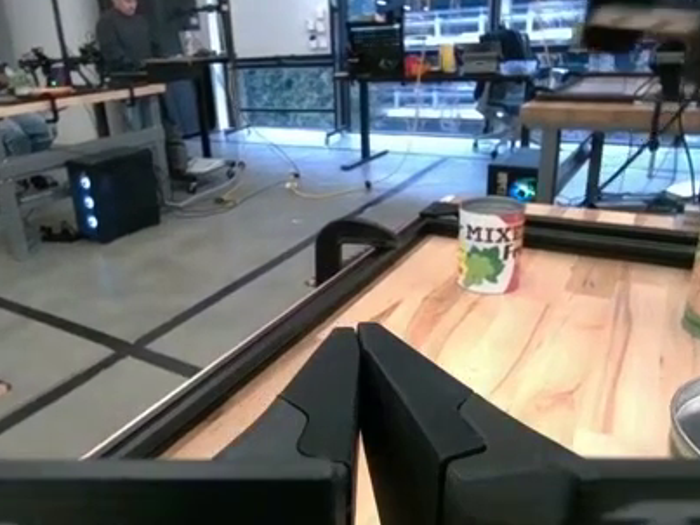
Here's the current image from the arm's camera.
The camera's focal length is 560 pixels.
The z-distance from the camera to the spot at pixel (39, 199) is 10.9 ft.
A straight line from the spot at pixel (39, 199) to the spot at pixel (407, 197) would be 7.9 ft long.
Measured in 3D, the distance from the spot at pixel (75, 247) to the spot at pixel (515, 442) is 11.9 ft.
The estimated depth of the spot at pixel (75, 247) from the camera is 10.8 ft.
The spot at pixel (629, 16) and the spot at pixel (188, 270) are 9.2 ft apart.
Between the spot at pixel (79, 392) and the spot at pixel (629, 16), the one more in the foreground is the spot at pixel (629, 16).
